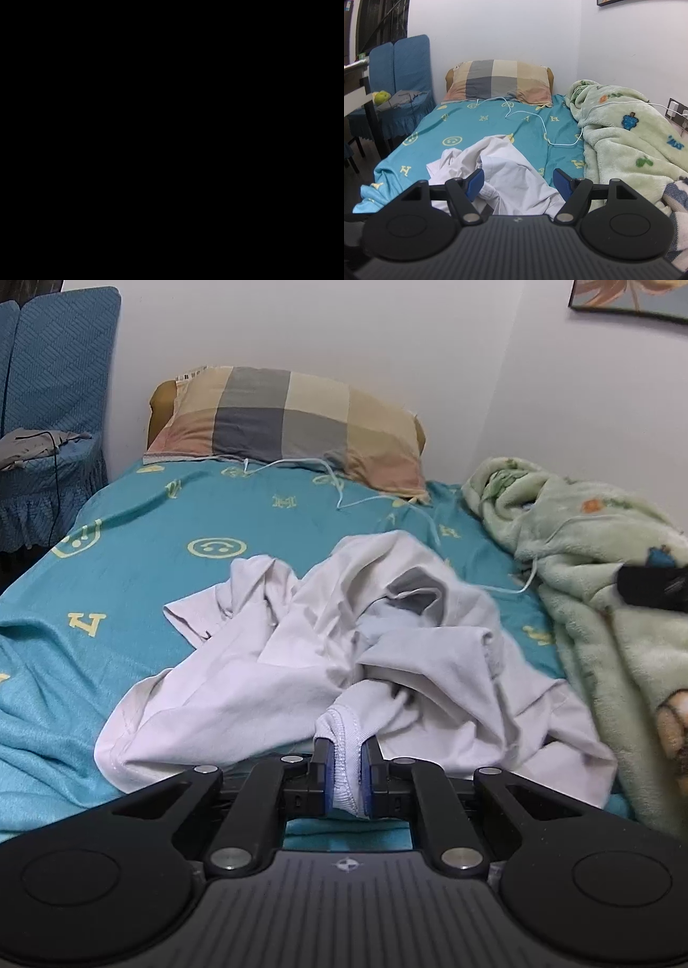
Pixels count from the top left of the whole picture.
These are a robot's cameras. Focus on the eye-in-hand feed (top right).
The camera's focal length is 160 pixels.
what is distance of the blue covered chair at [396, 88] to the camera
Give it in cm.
107.8 cm.

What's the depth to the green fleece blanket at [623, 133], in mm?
327 mm.

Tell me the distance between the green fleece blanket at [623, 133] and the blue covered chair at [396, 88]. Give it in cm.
158.9 cm.

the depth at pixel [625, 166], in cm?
25.9 cm.

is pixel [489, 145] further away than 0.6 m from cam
Nope.

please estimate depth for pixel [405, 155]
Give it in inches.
17.9 in.

